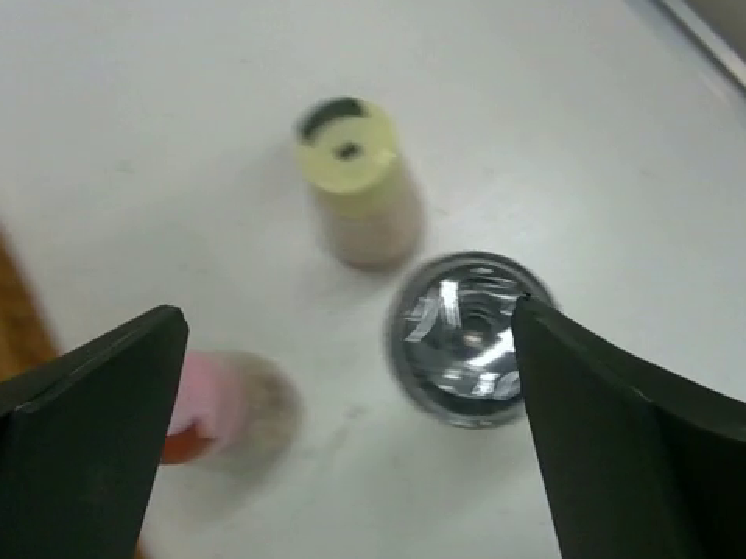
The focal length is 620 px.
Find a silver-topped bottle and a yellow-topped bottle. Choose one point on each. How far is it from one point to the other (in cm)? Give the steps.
Silver-topped bottle: at (466, 338), depth ≈ 21.4 cm
Yellow-topped bottle: at (357, 178), depth ≈ 26.6 cm
Difference across the image ≈ 7.2 cm
Depth difference = 26.6 − 21.4 = 5.2 cm
Total distance = √(difference across the image² + depth difference²) = √(7.2² + 5.2²) = 8.9 cm
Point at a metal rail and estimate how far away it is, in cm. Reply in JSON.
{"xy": [692, 30], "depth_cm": 38.9}
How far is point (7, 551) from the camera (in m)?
0.078
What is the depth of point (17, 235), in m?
0.401
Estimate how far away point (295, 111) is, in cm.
40.2
